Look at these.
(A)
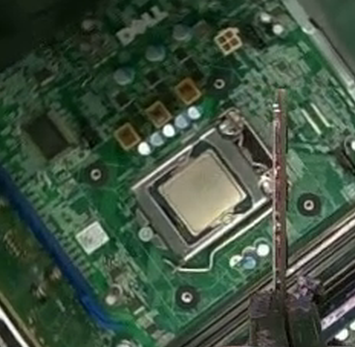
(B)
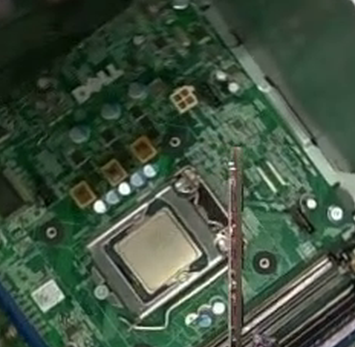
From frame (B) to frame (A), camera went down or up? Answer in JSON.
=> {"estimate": "down"}
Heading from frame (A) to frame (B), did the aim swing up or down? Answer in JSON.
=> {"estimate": "up"}
